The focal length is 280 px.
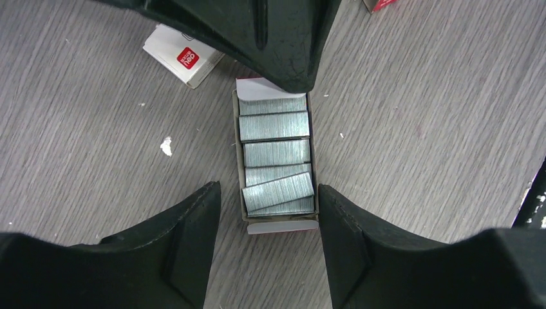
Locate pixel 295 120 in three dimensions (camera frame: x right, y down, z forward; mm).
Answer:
(12, -18, 140)

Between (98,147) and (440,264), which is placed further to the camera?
(98,147)

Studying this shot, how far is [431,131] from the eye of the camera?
0.501ft

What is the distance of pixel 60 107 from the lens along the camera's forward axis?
6.07 inches

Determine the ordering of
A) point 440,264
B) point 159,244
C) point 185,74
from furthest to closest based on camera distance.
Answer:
1. point 185,74
2. point 159,244
3. point 440,264

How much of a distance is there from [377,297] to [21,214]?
187 mm

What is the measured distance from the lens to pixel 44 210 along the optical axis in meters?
0.15

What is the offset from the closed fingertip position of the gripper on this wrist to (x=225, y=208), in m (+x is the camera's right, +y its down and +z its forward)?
(-0.023, 0.011, 0.004)

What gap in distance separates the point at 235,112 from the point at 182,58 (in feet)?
0.12

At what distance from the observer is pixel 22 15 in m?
0.15

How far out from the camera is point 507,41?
0.502ft

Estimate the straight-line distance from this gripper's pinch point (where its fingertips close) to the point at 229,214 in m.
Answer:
0.03

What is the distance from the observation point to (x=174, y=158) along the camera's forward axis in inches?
6.04

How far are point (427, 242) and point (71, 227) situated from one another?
17.4 centimetres

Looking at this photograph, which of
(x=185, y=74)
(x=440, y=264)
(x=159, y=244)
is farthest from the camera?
(x=185, y=74)

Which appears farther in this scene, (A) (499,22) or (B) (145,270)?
(A) (499,22)

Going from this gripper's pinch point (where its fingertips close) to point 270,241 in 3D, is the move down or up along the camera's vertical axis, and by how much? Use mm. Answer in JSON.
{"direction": "down", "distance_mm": 29}

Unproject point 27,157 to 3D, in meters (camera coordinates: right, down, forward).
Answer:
(-0.137, 0.001, 0.154)

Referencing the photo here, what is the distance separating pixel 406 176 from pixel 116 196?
0.527 ft

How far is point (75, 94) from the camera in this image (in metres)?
0.15

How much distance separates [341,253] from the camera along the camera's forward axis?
0.10 meters

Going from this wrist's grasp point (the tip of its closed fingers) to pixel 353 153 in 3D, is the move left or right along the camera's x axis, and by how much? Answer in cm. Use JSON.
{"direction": "right", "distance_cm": 4.7}

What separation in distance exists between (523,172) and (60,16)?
272 mm

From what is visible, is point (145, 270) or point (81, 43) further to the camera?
point (81, 43)

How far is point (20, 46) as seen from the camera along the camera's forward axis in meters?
0.15

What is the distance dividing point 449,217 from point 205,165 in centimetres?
13.8

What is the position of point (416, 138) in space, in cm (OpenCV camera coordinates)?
(7.9, -1.0, 15.3)
